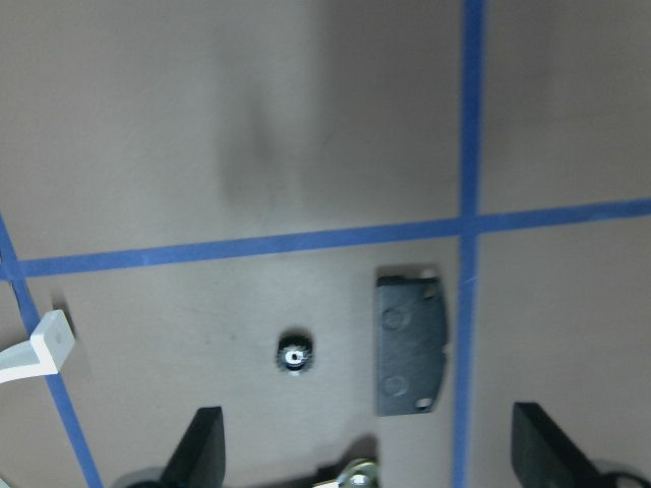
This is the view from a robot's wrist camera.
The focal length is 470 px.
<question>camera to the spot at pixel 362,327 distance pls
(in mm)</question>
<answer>287mm</answer>
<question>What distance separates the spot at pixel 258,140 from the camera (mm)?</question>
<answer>244mm</answer>
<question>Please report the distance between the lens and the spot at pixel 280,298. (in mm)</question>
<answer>280mm</answer>
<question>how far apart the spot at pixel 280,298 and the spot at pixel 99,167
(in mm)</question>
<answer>121mm</answer>
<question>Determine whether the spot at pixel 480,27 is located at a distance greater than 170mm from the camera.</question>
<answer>yes</answer>
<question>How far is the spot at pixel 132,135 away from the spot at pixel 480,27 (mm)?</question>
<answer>180mm</answer>
